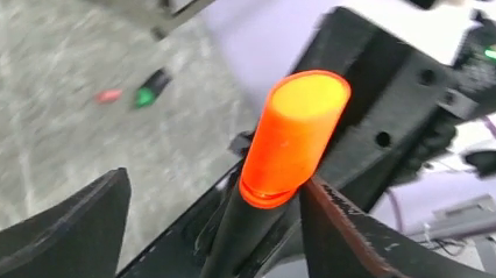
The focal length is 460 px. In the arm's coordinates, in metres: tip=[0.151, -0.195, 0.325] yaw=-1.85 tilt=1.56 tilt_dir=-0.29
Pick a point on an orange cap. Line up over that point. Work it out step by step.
Orange cap: at (305, 105)
Going straight down, the gripper lands at: (214, 182)
Offset right in the image ≈ -0.016 m, ignoring height (the point only appears right of the landing spot because of the viewpoint)
Offset up in the image ≈ -0.002 m
Image right, in the arm's axes = (cos(yaw), sin(yaw)) = (cos(-1.85), sin(-1.85)) = (-0.276, -0.961)
Image up, in the arm's axes = (-sin(yaw), cos(yaw)) = (0.961, -0.276)
Move = offset right * image right + offset up * image up = -0.016 * (-0.276, -0.961) + (-0.002) * (0.961, -0.276) = (0.002, 0.016) m
Goal = tip + move = (0.151, -0.195) + (0.002, 0.016) = (0.153, -0.179) m
Distance to move = sqrt(0.002^2 + 0.016^2) = 0.016 m
Lined up before moving (within 0.02 m)? 0.016 < 0.02, so yes
